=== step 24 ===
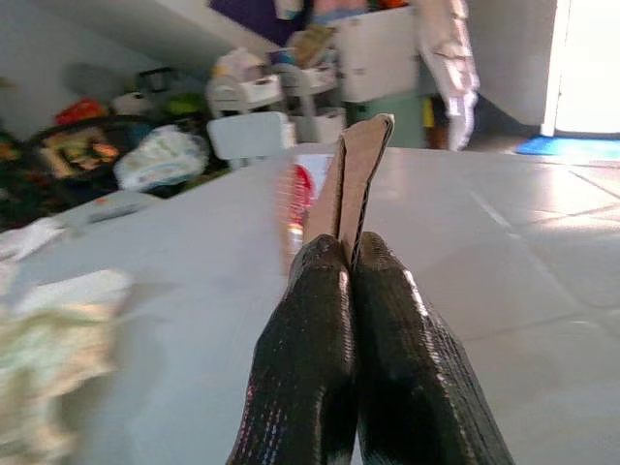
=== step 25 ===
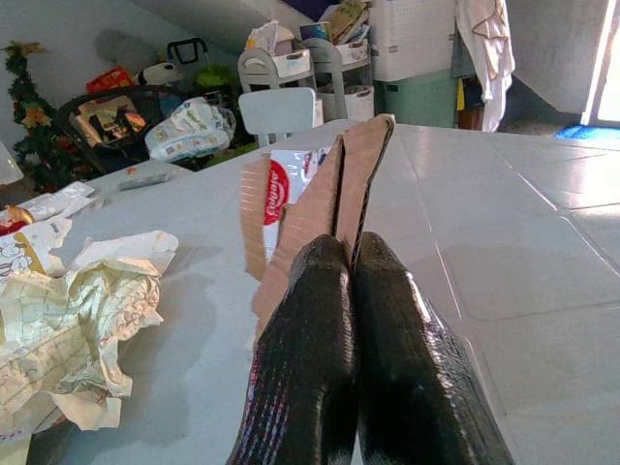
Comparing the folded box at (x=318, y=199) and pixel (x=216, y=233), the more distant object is pixel (x=216, y=233).
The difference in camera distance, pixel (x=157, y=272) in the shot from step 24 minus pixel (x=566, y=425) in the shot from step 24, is 198 mm.
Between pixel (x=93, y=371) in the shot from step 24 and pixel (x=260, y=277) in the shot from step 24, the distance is 142 mm.
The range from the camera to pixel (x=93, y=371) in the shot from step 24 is 242 mm.
